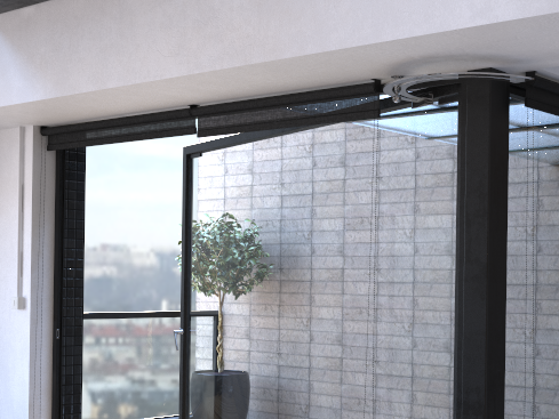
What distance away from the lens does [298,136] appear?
466cm

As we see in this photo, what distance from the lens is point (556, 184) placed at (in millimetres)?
3876

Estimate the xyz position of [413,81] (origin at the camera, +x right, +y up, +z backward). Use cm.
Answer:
(46, 44, -346)

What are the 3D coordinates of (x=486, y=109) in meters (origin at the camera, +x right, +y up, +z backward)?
(0.71, 0.35, -3.48)

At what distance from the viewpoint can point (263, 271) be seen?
4.89 m

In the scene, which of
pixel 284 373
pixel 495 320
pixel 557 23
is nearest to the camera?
pixel 557 23

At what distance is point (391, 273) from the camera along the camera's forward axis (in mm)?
3968

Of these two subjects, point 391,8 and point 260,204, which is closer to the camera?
point 391,8

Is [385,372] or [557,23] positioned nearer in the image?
[557,23]

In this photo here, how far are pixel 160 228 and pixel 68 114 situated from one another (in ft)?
128

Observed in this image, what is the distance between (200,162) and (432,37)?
8.68ft

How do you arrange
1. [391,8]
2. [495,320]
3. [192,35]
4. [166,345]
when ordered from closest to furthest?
[391,8], [495,320], [192,35], [166,345]

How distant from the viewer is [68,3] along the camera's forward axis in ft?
14.3

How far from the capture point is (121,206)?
43508 mm

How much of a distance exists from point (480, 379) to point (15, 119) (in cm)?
271

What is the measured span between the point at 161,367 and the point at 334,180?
4435mm

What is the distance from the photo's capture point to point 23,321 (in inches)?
204

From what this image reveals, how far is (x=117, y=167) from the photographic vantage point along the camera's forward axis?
143 ft

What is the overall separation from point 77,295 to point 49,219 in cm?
41

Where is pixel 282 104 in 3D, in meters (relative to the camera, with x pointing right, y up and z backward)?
(0.02, 0.42, -4.08)

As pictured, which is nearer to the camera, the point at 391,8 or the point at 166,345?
the point at 391,8

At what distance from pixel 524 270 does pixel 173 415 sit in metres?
5.31

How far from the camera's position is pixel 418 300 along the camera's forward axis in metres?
3.80
